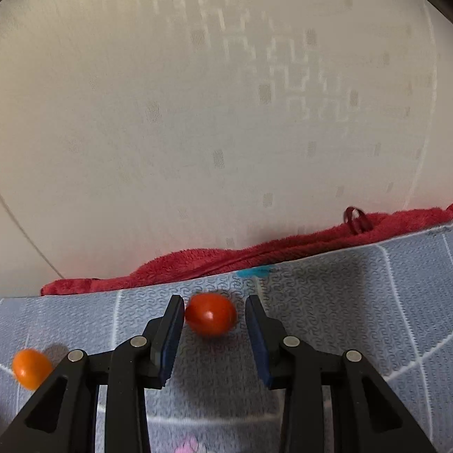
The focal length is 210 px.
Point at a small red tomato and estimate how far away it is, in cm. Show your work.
Position in the image: (210, 314)
Opposite edges: (211, 292), (211, 337)
Apparent size = 337 − 292 = 45 px
Actual size ≈ 2.7 cm
Distance = focal length × actual size ÷ apparent size = 210 × 2.7 ÷ 45 = 12.6 cm
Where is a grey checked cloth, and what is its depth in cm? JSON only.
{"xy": [375, 314], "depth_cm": 11.0}
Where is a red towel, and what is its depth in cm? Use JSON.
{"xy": [253, 258], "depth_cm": 16.4}
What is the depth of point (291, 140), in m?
0.118
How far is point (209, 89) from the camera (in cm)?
9.5
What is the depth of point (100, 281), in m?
0.192
